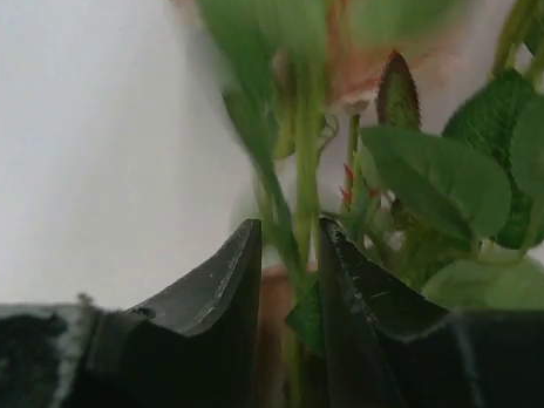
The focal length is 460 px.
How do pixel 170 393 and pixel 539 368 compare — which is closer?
pixel 539 368

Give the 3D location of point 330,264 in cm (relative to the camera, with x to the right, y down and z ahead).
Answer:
(1.4, 1.5, 11.2)

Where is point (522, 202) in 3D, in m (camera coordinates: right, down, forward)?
(0.057, 0.000, 0.102)

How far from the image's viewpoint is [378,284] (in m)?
0.09

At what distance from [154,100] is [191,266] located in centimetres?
11.7

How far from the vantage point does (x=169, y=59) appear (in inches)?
9.97

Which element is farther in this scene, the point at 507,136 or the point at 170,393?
the point at 507,136

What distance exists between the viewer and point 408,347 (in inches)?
1.72

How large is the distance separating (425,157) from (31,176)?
0.30 m

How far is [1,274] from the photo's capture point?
1.278 ft

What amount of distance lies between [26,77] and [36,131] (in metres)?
0.04

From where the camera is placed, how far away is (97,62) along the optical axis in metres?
0.27

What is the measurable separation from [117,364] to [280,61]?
11.3 centimetres

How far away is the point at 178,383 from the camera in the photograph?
5.4 cm

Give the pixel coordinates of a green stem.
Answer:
(306,163)

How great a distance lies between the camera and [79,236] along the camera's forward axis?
1.117 ft

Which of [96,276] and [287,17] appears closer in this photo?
[287,17]

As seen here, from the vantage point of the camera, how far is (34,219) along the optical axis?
34.7 cm
